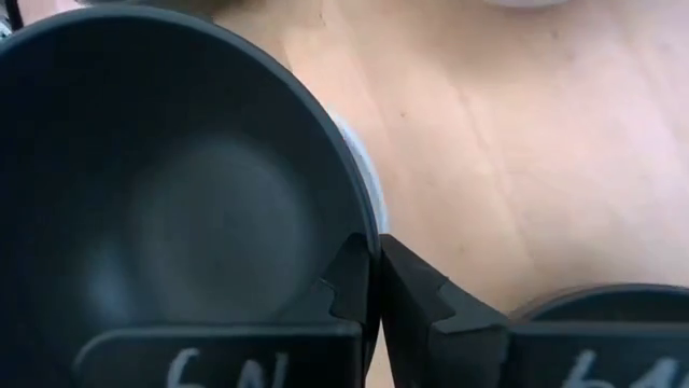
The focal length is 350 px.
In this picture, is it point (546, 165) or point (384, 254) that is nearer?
point (384, 254)

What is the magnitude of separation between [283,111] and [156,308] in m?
0.099

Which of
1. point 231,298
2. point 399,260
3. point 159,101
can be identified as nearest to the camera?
point 399,260

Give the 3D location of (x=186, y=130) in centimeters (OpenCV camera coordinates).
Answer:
(-6.0, -2.4, 13.4)

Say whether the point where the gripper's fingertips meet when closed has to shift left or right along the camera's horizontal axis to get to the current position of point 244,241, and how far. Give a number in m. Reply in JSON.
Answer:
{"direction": "left", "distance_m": 0.050}

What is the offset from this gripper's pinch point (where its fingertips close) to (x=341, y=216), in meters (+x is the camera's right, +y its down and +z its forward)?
(-0.011, -0.010, 0.016)

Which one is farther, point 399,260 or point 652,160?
point 652,160

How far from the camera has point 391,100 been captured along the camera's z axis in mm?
224

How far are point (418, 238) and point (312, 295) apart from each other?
0.522ft

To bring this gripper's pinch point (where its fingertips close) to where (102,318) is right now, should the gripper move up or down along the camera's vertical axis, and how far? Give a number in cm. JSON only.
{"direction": "down", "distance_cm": 3.1}

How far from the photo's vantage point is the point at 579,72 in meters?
0.195

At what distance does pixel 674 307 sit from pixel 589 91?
12.1cm

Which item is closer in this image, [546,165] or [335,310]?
[335,310]

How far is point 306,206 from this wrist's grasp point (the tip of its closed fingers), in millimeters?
38

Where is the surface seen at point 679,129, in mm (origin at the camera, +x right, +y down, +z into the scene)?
(178, -33, 182)

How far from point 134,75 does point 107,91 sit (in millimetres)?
12

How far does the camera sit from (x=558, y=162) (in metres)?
0.197

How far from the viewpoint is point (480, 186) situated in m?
0.208

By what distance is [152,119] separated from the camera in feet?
0.420

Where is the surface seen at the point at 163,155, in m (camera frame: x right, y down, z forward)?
(-0.072, -0.015, 0.139)

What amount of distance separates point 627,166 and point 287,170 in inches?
7.24

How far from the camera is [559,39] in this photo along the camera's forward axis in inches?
7.83

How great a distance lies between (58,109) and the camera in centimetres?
11.4

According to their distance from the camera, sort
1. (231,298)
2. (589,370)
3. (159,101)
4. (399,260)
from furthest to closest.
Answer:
(231,298) > (159,101) > (399,260) > (589,370)

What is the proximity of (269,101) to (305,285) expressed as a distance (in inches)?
2.79

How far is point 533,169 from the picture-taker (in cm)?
20.0

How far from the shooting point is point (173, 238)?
14.5 cm
